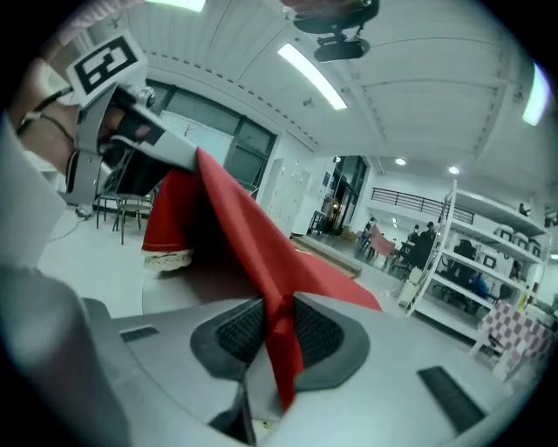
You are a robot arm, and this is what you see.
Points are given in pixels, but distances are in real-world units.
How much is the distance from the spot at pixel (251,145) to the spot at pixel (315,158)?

1.86 m.

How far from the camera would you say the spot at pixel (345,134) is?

2.74 m.

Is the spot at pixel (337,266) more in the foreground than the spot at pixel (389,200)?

Yep.

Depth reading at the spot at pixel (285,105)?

2.43 m.

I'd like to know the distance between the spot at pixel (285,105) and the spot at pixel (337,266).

3.69 m.

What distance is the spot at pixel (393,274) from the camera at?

2.08 m.

